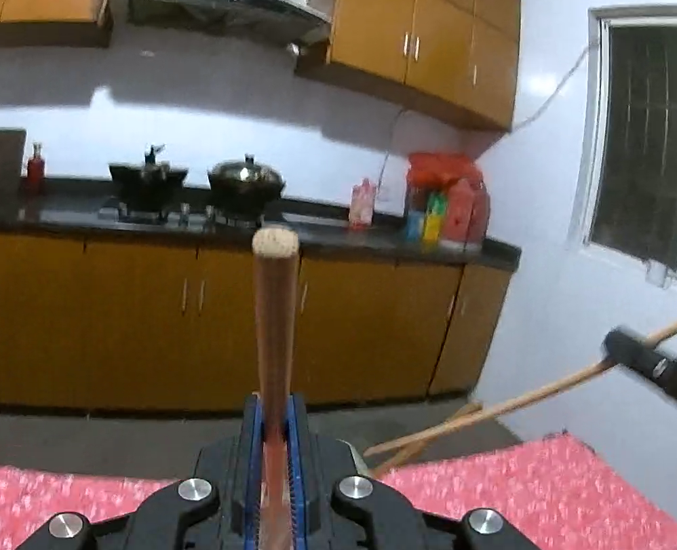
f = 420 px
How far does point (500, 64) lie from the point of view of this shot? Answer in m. 1.930
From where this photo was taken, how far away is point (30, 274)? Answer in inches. 42.5
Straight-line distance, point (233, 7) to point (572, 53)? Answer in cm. 162.5
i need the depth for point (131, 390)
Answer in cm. 135.1
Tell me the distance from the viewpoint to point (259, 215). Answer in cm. 168.0
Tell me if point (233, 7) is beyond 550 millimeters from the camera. Yep.
